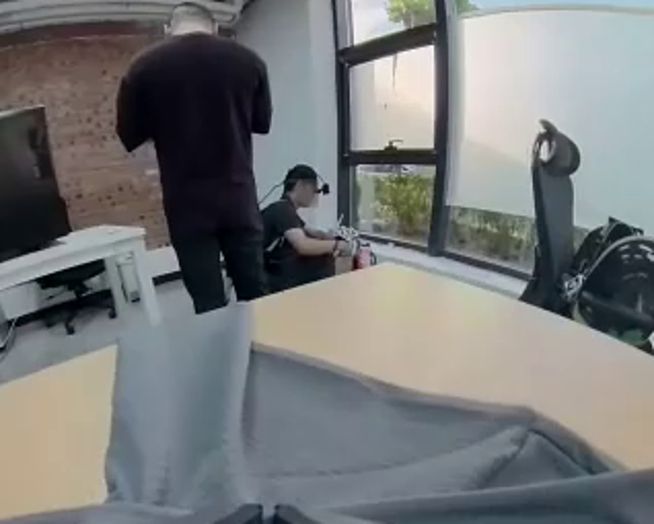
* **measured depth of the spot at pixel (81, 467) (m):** 0.108
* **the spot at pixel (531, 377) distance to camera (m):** 0.214
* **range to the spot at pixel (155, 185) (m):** 2.646
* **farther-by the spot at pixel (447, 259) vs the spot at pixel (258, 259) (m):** 0.838
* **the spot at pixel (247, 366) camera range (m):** 0.208
